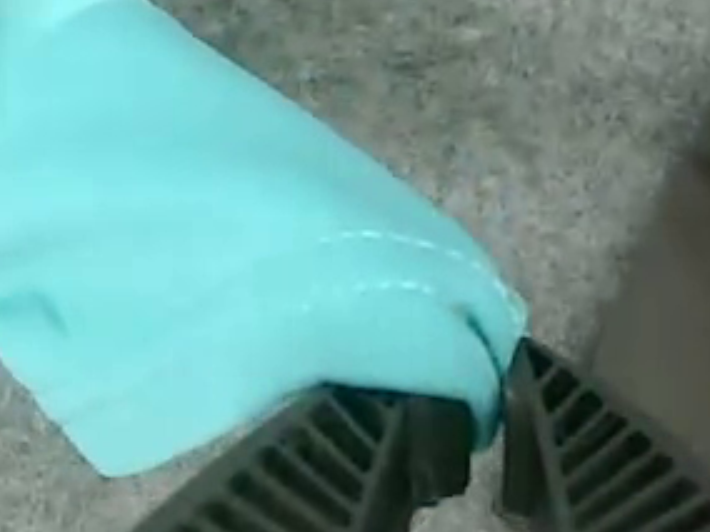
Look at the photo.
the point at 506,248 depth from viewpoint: 324mm
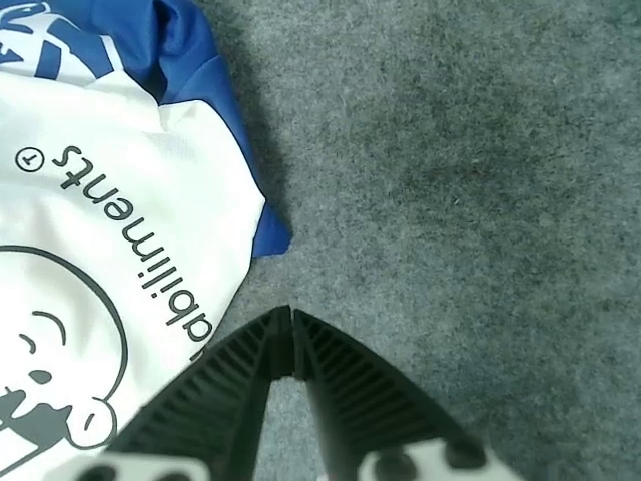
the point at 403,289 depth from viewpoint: 248mm
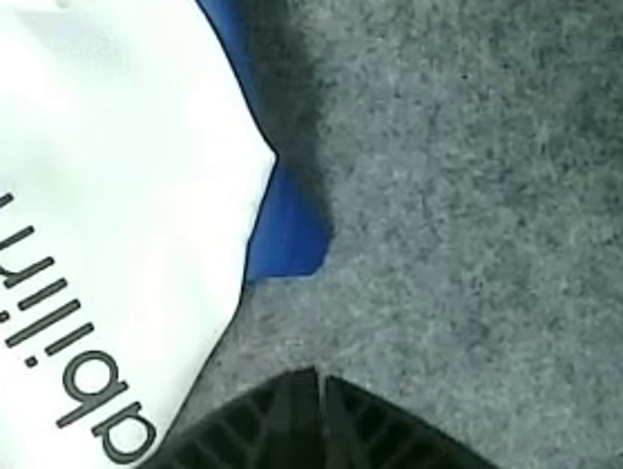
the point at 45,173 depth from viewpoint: 230mm
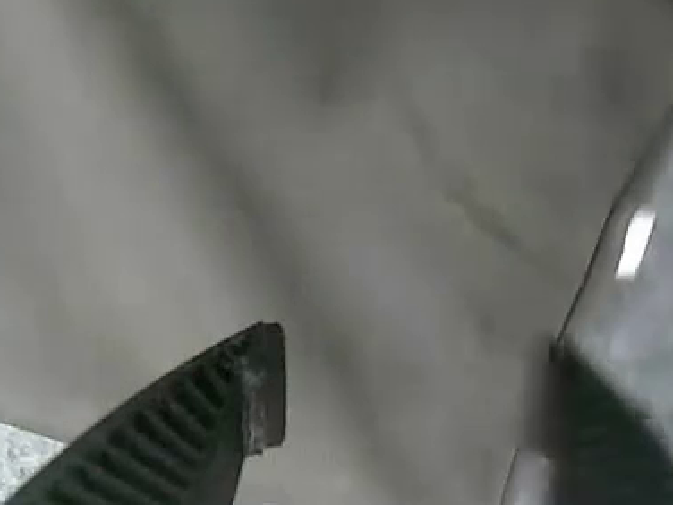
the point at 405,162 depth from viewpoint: 175mm
